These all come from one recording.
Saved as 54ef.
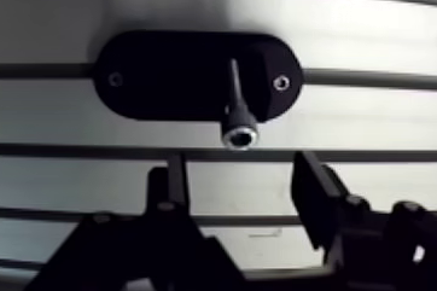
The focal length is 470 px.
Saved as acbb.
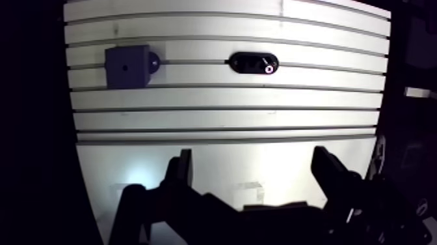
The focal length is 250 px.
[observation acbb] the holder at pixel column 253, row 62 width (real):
5 cm.
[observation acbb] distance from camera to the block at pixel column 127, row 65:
43 cm.
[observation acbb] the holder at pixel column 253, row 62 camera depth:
50 cm.
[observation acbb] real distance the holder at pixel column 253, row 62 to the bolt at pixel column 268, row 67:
3 cm.
